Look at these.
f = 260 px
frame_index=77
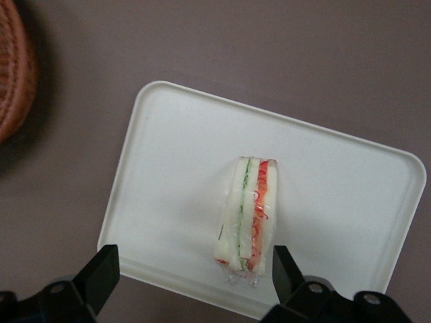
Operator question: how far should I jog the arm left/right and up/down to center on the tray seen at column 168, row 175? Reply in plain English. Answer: Translate 2.0 inches to the left and 0.3 inches up.
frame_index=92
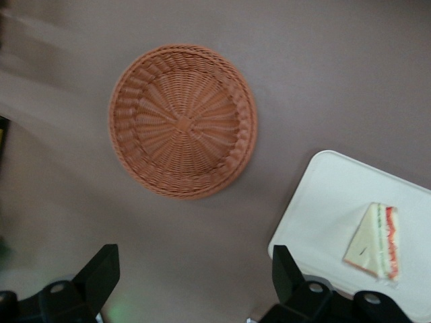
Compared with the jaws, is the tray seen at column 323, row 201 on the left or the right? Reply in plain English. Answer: Right, no doubt.
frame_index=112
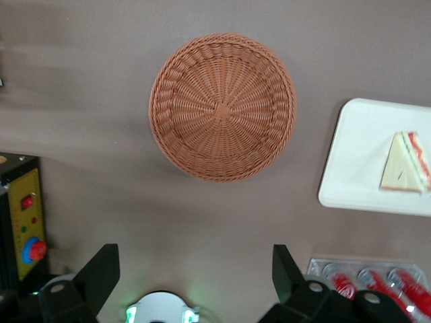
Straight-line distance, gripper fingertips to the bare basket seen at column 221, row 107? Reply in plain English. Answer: Around 16.9 inches, I'd say.
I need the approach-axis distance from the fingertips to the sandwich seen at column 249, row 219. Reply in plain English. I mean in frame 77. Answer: 4.3 inches from the fingertips.
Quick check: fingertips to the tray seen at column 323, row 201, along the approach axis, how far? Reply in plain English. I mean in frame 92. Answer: 14.2 inches ahead.
